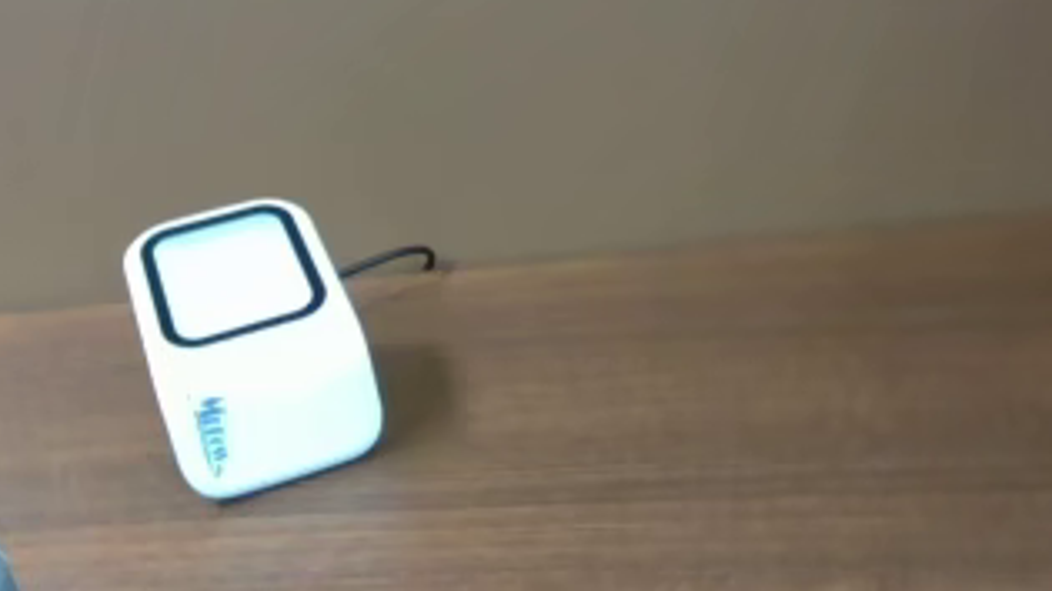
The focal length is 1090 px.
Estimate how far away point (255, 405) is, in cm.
44.6
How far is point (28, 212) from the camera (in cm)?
65.1
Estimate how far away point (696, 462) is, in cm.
43.0
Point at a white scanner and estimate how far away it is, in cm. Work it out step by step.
Pixel: (255, 348)
Edges: (150, 374), (356, 315)
Apparent size = sqrt((356 - 150)^2 + (374 - 315)^2) = 214 px
Actual size ≈ 8.9 cm
Distance = focal length * actual size / apparent size = 1090 * 8.9 / 214 = 45.3 cm
